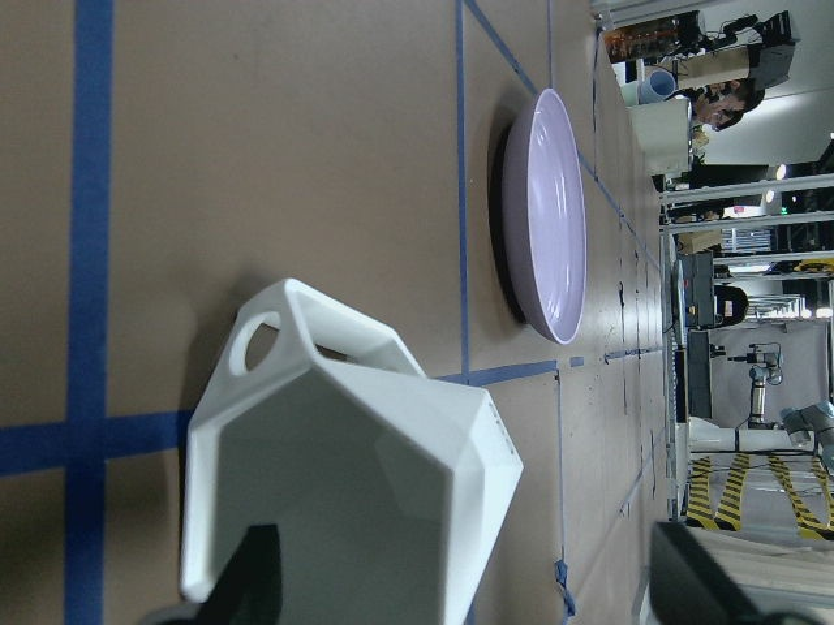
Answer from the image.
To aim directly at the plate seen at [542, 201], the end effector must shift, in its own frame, up.
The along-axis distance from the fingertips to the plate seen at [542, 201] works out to 0.368 m.
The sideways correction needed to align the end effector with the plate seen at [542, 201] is 0.092 m right.
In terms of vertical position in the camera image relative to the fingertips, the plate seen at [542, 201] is further up.
